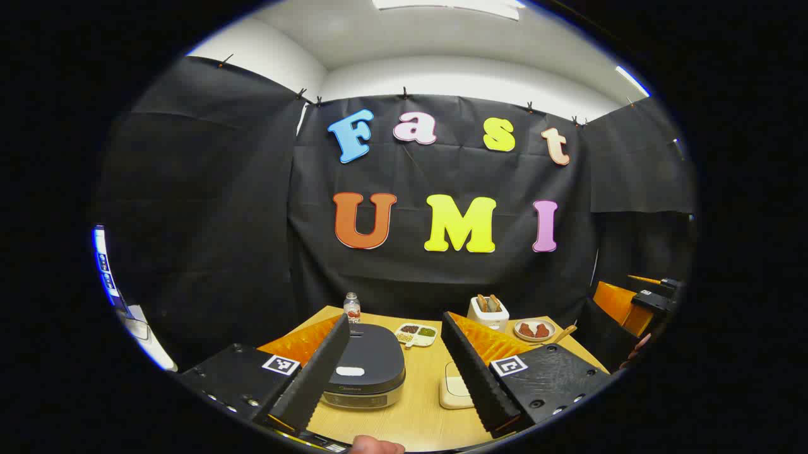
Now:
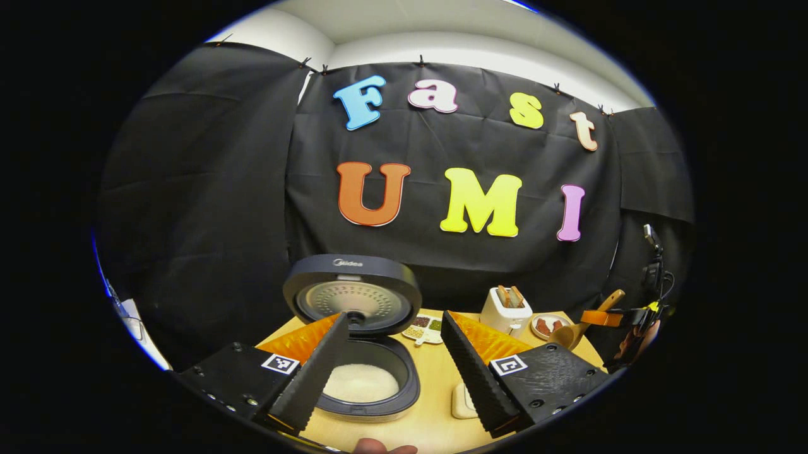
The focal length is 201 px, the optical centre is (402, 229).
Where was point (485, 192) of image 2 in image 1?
[462, 214]
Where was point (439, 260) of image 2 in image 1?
[425, 276]
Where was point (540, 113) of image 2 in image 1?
[512, 135]
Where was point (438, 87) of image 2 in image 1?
[419, 120]
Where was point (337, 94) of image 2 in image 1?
[331, 128]
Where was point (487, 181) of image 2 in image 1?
[464, 205]
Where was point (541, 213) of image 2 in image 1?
[516, 229]
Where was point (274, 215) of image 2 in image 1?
[277, 239]
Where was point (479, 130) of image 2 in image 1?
[456, 158]
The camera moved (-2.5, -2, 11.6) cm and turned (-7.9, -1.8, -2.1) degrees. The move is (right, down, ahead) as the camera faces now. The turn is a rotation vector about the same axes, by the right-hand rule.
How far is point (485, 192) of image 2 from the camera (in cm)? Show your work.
Match in image 1: (462, 214)
Lens distortion: too large to triangulate
Depth by eye ≈ 77.7 cm
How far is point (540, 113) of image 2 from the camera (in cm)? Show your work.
Match in image 1: (512, 135)
Lens distortion: too large to triangulate
Depth by eye ≈ 64.6 cm
